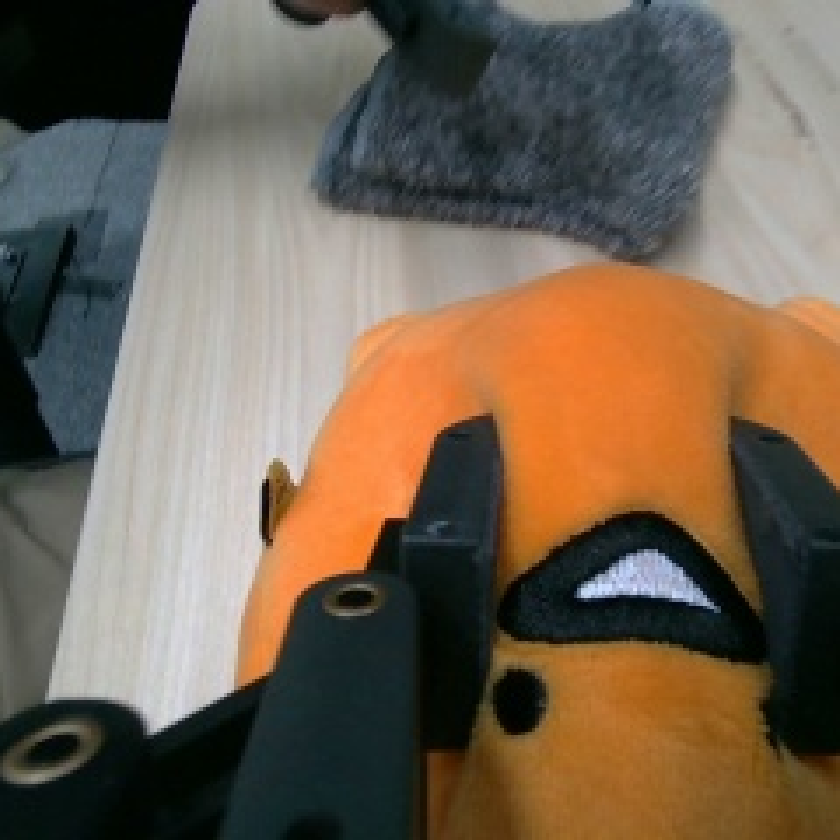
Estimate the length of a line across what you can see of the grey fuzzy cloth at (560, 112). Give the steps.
Real size ≈ 13.0 cm
Endpoints: (368, 78), (710, 140)
Apparent size = √((710 - 368)² + (140 - 78)²) = 348 px
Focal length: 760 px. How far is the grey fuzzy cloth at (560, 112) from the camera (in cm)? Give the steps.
Distance from the camera = focal length × real size / apparent size = 760 × 13.0 / 348 = 28.4 cm
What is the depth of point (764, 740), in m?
0.07
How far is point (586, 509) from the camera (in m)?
0.08
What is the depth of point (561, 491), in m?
0.08
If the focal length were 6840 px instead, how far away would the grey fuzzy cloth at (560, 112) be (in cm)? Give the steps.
Distance from the camera = focal length × real size / apparent size = 6840 × 13.0 / 348 = 255.5 cm
